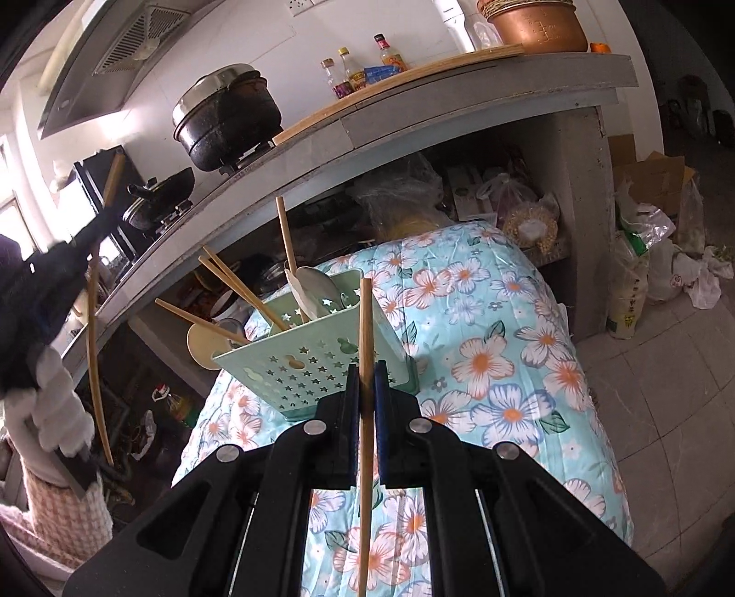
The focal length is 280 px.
So how far away from us is the surface at x=402, y=292 in this picture? The depth is 41.6 cm.
how far away is the surface at x=268, y=441 from the camera in this shot 32.2 cm or so.
Please report the distance between the lens and the surface at x=512, y=387. It's roughly 23.6 cm from the lens.
how far is the surface at x=377, y=258 from the surface at x=146, y=400 in real life roughly 139.0 cm
I'd like to know the distance between the surface at x=368, y=202 and the surface at x=268, y=441. 55.6 cm
Can you tell how far the surface at x=377, y=258 is from the camera? It's 49.3 cm away.
What is the range offset of the surface at x=146, y=400 behind the surface at x=478, y=267? The surface at x=146, y=400 is 67.6 cm farther back.
